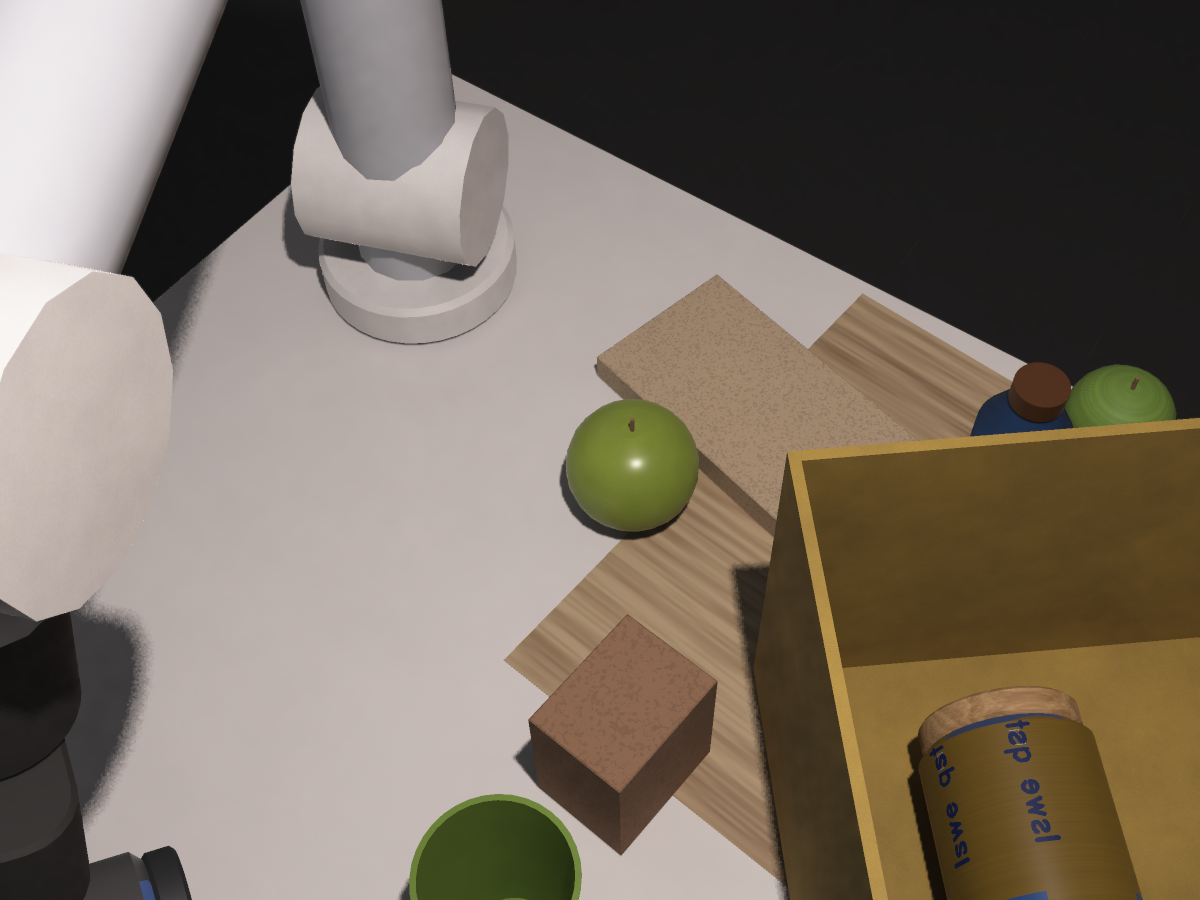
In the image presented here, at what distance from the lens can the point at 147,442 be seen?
1.444 ft

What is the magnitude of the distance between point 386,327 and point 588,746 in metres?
0.36

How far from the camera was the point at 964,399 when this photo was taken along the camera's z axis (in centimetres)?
91.7

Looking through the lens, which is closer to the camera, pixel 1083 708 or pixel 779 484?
pixel 1083 708

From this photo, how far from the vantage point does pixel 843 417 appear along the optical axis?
2.905ft

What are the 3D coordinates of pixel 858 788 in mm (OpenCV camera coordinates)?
(98, 129, 544)

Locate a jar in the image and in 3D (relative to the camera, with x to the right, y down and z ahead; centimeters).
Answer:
(1021, 800), at (19.9, 16.5, 67.3)

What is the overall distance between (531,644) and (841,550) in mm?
212

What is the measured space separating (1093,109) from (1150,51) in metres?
0.18

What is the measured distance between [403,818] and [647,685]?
6.45 inches

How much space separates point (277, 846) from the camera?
0.76 meters

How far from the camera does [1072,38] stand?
7.656 ft

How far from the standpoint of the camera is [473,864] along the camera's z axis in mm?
697

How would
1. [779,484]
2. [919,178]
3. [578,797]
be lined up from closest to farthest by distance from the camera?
1. [578,797]
2. [779,484]
3. [919,178]

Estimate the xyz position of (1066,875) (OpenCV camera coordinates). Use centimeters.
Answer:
(21.3, 19.4, 65.1)

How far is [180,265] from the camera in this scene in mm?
2095

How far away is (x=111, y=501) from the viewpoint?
1.395 feet

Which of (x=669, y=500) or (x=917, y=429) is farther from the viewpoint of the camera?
(x=917, y=429)
